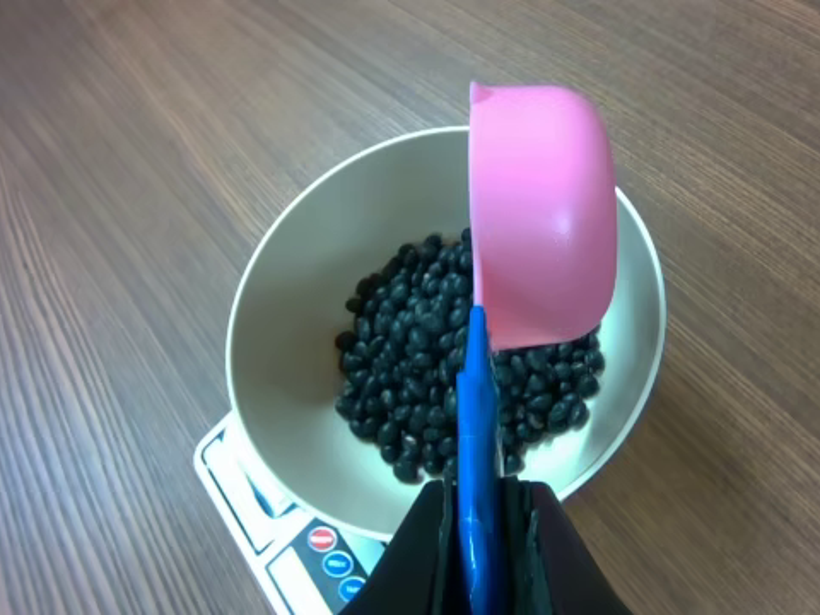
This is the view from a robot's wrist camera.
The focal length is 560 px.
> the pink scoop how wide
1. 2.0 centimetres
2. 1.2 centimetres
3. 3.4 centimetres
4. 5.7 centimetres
3
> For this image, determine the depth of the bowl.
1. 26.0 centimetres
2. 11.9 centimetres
1
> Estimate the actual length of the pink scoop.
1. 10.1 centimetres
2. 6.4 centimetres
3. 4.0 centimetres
2
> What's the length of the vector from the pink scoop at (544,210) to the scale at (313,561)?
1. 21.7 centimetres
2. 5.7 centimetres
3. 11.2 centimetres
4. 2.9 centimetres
1
